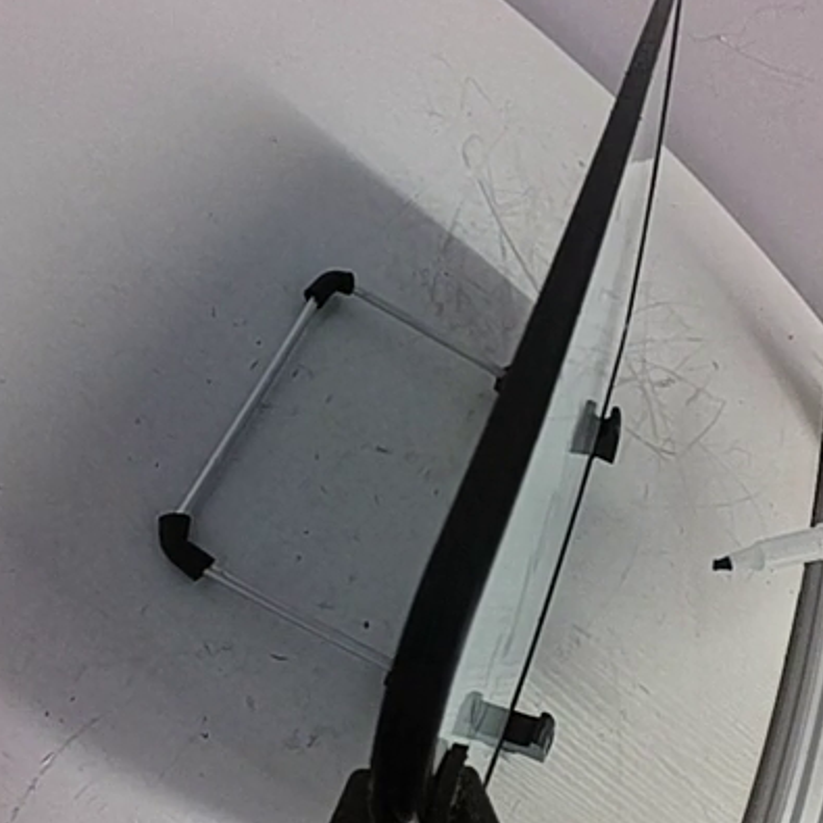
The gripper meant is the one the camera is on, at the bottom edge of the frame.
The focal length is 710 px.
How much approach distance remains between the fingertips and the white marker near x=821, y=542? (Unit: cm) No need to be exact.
8 centimeters.

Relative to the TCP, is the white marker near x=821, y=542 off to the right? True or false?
True.

